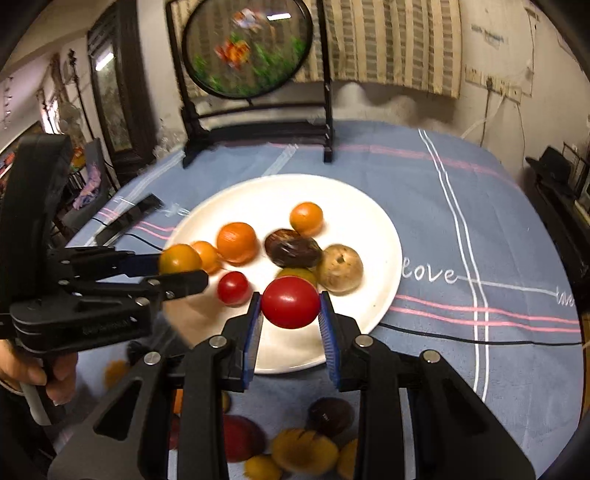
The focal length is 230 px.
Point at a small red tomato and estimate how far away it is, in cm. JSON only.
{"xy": [290, 302], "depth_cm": 10.4}
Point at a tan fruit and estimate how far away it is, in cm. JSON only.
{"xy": [339, 268], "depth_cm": 19.3}
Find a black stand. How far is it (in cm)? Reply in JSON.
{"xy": [254, 107], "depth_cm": 42.9}
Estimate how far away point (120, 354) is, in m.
0.17
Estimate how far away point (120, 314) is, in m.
0.08
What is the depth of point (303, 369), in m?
0.16
